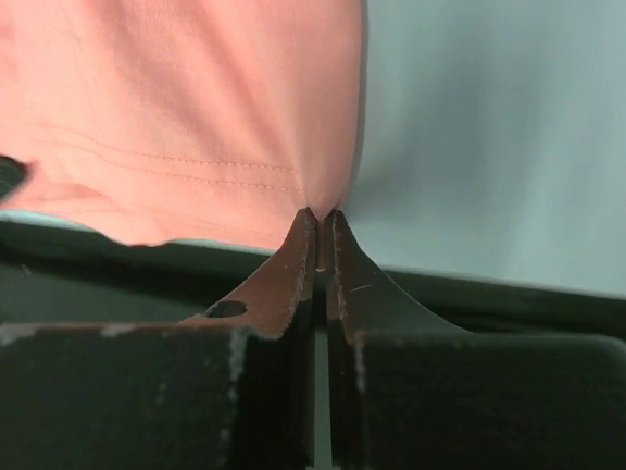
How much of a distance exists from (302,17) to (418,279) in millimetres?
102

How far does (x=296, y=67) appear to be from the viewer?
13.9cm

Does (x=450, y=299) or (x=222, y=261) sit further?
(x=222, y=261)

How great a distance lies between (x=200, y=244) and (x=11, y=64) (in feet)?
0.419

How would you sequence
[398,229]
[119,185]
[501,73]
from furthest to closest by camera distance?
[119,185], [398,229], [501,73]

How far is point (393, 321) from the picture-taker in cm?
6.8

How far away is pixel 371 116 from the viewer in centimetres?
14.0

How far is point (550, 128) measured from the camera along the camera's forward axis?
0.119m

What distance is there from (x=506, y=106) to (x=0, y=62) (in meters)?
0.232

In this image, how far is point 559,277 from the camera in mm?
135

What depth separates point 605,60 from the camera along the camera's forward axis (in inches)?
4.22

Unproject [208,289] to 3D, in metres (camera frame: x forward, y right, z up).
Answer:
(0.220, -0.057, -0.028)

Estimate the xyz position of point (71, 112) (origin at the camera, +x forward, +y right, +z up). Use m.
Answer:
(0.195, -0.118, 0.060)

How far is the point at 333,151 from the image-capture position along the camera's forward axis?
148mm

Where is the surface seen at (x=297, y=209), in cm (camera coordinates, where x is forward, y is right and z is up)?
(16.1, -0.7, 1.2)

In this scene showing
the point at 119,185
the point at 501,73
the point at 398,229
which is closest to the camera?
the point at 501,73

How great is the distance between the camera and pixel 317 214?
0.515 ft

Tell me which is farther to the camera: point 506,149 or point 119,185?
point 119,185

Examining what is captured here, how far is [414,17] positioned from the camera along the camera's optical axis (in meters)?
0.122

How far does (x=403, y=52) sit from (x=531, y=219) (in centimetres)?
6.9

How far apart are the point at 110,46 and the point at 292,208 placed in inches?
4.02
